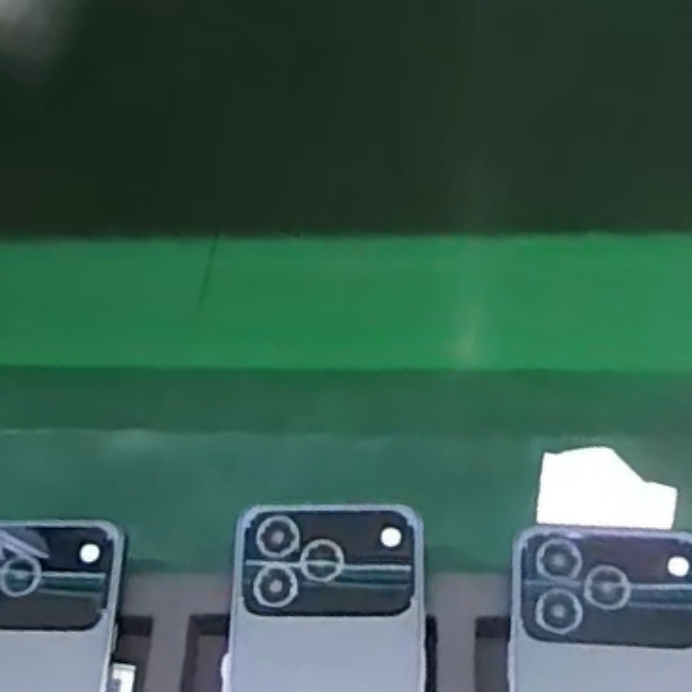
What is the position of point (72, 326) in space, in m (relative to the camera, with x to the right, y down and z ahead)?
(-0.149, -0.010, 0.577)

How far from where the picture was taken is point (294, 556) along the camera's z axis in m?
0.41

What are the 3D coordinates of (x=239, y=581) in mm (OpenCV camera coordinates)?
(-43, 94, 411)

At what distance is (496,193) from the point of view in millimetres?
923

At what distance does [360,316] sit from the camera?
599 mm

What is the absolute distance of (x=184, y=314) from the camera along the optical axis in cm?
57.4

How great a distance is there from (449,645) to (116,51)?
1.962 ft

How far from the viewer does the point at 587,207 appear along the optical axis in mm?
909

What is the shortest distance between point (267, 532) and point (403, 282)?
0.23m

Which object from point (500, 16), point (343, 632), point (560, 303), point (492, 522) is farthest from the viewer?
point (500, 16)

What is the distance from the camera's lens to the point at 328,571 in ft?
1.34

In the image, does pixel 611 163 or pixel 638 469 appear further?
pixel 611 163

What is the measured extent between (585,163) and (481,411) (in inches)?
17.97

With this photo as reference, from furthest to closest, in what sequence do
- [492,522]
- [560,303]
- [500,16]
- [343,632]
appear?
[500,16] → [560,303] → [492,522] → [343,632]

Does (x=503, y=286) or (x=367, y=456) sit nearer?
(x=367, y=456)

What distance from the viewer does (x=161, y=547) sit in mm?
445

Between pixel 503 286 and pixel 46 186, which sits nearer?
pixel 503 286

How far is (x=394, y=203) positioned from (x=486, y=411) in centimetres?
45.4

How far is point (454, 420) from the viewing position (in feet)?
1.64

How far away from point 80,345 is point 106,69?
346 mm

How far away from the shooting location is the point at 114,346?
22.60 inches

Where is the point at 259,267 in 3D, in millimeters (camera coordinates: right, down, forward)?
(-48, -43, 594)

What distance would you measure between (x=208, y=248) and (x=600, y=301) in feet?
0.73
